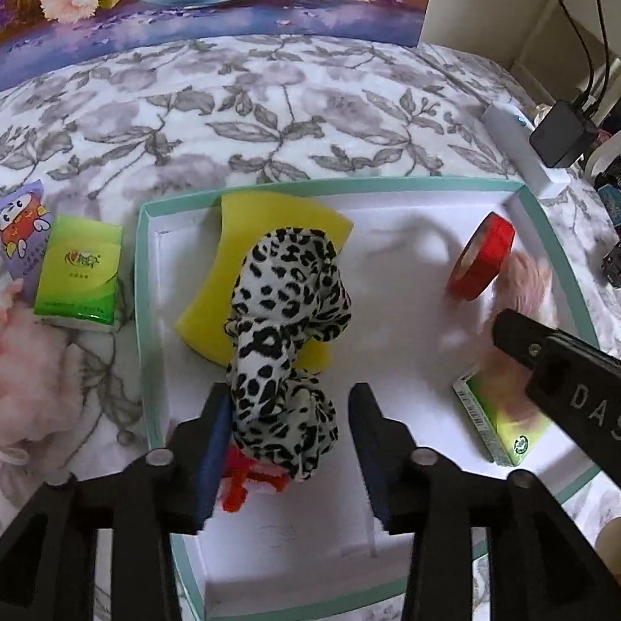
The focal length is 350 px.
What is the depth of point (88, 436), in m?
0.161
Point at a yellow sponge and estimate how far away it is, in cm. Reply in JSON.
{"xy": [205, 311], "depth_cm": 16.0}
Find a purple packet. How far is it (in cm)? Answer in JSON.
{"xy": [17, 233], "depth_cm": 17.4}
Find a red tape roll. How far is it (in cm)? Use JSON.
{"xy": [480, 261], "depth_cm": 17.0}
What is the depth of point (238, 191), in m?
0.190
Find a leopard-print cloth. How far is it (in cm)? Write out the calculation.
Pixel: (284, 311)
Opposite edges: (272, 467), (297, 227)
Apparent size = sqrt((297 - 272)**2 + (467 - 227)**2) = 241 px
Real size ~ 8.9 cm
Depth = focal length * real size / apparent size = 350 * 8.9 / 241 = 12.9 cm
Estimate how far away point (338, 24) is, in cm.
32.3
